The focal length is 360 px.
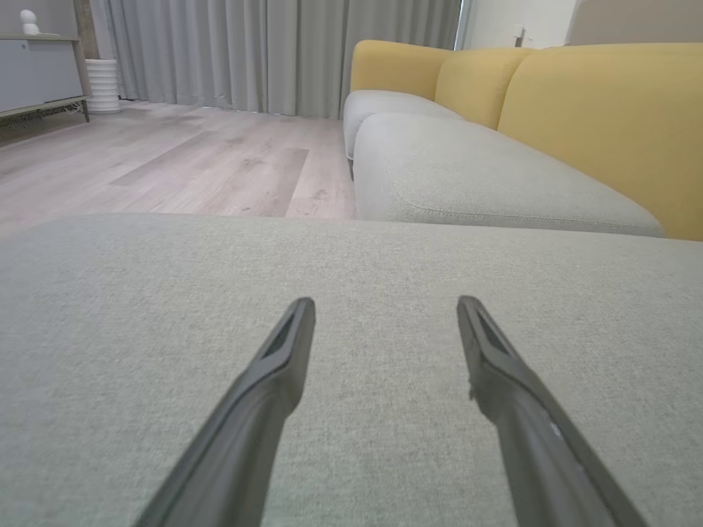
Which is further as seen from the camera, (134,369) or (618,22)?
(618,22)

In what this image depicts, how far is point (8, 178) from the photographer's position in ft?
4.817

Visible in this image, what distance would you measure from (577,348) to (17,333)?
1.148 feet

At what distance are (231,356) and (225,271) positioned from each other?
9.8 centimetres

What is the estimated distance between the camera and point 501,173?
701 mm

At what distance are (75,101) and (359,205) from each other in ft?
7.619

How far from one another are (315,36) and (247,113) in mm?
886

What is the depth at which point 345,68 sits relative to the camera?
330.2 cm

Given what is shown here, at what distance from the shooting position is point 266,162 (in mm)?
1947

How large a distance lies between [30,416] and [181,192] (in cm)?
144.5

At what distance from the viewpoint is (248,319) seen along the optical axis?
23.7 cm

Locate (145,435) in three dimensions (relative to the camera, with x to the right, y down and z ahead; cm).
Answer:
(-9.4, 7.8, 16.5)

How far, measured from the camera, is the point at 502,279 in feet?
0.960

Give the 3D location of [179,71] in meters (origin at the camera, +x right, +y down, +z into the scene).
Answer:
(-1.490, -1.675, 3.276)

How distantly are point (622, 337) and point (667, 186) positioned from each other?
0.681 meters

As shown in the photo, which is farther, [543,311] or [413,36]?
[413,36]

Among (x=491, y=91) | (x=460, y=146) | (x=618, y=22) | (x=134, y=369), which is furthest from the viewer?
(x=491, y=91)

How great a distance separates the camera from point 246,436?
64mm

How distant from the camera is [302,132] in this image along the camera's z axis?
2761 mm

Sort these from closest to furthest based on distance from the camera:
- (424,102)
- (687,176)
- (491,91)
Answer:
(687,176)
(491,91)
(424,102)

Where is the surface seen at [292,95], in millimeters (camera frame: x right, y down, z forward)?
(-530, -1528, 3369)

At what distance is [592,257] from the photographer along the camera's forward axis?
1.145 feet

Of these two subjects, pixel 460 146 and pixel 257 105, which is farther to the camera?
pixel 257 105
